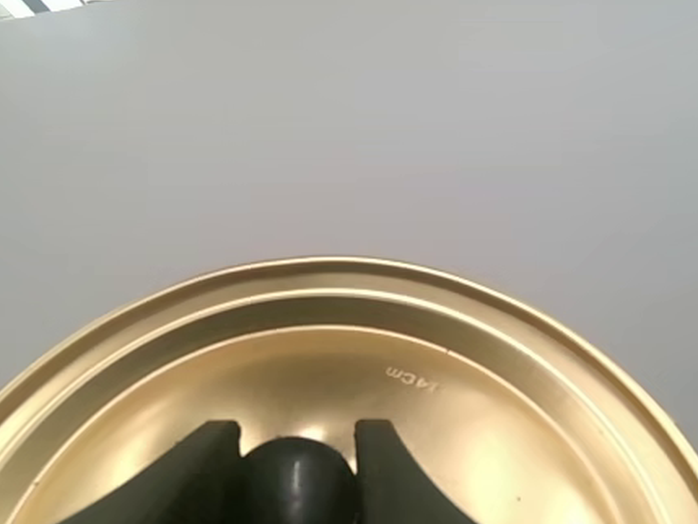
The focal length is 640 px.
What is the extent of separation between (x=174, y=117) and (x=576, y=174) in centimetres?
19.8

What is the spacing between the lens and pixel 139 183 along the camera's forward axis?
30.4 cm

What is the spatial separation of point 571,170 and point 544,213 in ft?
0.093

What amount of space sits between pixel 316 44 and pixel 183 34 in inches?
3.12

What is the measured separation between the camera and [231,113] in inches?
12.79

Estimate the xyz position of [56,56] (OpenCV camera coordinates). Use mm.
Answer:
(-167, -117, 368)

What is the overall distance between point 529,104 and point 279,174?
0.123 m

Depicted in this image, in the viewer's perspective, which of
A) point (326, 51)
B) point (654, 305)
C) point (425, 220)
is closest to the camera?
point (654, 305)

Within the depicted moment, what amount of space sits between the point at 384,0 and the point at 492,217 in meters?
0.164

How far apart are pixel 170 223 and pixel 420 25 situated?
6.79 inches

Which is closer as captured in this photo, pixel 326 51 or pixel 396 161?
pixel 396 161

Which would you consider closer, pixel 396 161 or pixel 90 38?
pixel 396 161

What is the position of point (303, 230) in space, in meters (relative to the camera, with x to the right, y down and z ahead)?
(-0.020, -0.013, 0.275)

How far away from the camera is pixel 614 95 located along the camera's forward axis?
0.985 feet

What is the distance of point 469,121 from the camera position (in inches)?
11.84

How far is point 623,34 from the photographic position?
1.061 ft

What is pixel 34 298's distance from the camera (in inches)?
10.71

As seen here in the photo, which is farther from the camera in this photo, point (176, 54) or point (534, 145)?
point (176, 54)

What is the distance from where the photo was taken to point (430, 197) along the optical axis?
0.277 meters

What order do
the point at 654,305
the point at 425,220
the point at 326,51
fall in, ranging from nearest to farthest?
the point at 654,305 < the point at 425,220 < the point at 326,51

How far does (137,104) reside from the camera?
1.105 feet

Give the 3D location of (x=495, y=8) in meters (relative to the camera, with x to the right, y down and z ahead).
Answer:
(0.080, -0.137, 0.346)

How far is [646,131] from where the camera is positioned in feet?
0.934
